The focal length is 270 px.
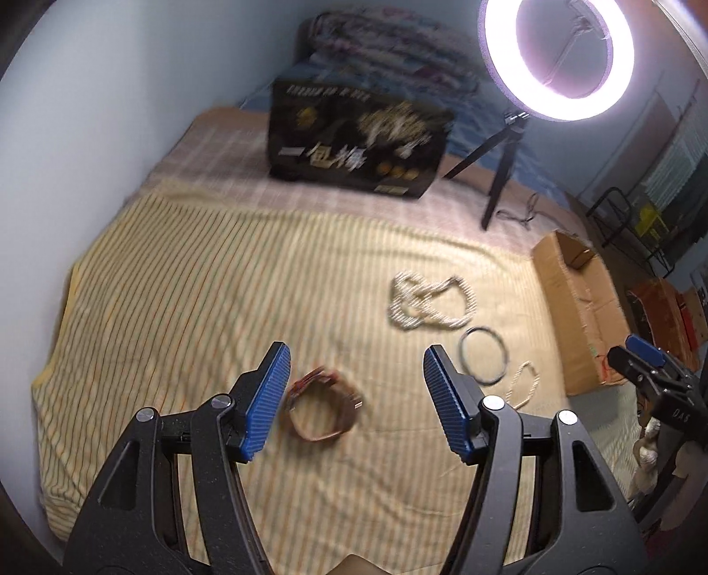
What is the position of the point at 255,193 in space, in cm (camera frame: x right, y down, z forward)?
(-13.0, -11.4, 33.3)

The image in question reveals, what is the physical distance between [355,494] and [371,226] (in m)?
0.297

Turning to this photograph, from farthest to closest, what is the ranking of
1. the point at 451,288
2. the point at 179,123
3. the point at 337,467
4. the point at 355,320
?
the point at 179,123
the point at 451,288
the point at 355,320
the point at 337,467

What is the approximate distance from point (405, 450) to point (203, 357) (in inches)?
7.86

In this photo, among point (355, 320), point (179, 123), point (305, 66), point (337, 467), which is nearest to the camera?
point (337, 467)

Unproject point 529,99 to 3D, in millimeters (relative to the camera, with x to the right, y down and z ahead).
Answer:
(243, -251, 260)

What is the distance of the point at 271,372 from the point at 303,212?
0.845 ft

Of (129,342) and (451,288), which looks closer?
(129,342)

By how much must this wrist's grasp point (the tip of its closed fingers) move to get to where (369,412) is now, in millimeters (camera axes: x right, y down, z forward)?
(14, 83, 92)

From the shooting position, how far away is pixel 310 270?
286mm

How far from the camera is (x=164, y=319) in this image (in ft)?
0.706

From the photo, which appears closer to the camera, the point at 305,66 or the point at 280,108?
the point at 280,108

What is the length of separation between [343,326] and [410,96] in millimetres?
873

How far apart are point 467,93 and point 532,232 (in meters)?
0.808

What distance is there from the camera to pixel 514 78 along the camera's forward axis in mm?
239

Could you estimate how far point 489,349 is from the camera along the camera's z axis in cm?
28.3

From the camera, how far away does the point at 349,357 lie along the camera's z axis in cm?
24.6

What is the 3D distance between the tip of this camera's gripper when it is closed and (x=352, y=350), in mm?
124

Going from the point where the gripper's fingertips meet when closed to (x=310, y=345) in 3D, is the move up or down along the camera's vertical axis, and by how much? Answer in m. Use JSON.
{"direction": "down", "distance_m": 0.026}

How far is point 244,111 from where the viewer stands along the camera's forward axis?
1.456ft

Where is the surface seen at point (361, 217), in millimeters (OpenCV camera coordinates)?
(9, -79, 344)

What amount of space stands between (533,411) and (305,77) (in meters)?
1.018

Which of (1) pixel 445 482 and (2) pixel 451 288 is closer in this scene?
(1) pixel 445 482

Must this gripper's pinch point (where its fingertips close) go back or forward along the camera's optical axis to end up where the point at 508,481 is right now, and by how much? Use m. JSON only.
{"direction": "back", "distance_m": 0.089}

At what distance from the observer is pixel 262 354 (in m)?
0.227

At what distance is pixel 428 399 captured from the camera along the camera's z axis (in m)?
0.238

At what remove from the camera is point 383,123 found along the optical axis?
0.304 metres
